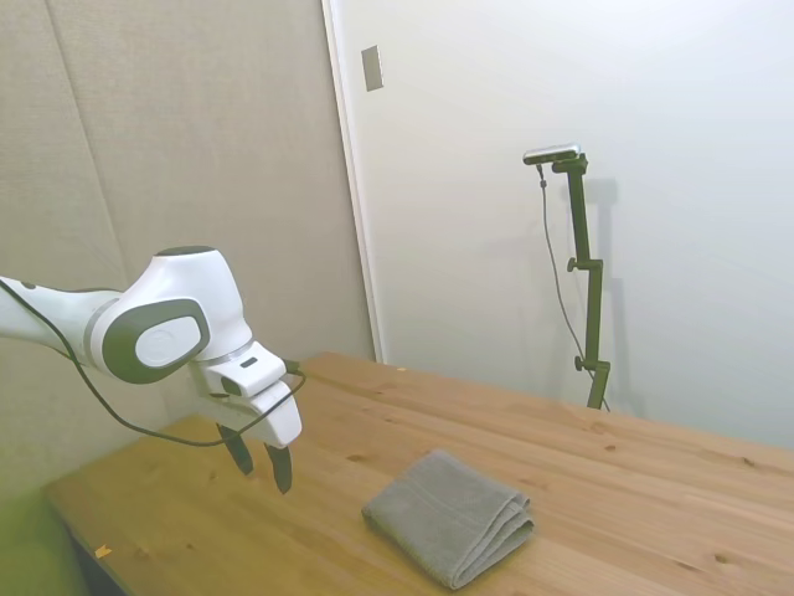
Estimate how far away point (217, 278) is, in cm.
57.8
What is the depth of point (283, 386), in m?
0.607
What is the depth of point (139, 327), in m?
0.501
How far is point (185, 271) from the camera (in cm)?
55.4
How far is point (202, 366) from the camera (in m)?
0.596
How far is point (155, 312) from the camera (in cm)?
51.5
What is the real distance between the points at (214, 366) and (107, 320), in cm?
13.1
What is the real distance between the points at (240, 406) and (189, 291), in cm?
17.2
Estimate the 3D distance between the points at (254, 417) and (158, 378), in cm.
13.6
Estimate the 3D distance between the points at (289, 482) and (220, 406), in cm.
14.3
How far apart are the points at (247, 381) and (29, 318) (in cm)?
23.8
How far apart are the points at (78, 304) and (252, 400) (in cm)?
22.7
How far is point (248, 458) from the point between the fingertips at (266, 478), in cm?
4.4
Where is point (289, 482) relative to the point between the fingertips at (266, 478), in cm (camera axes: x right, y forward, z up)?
4.0, -2.8, 0.5
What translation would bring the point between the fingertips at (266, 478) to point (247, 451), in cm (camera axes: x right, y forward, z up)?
-3.3, 1.9, 3.4
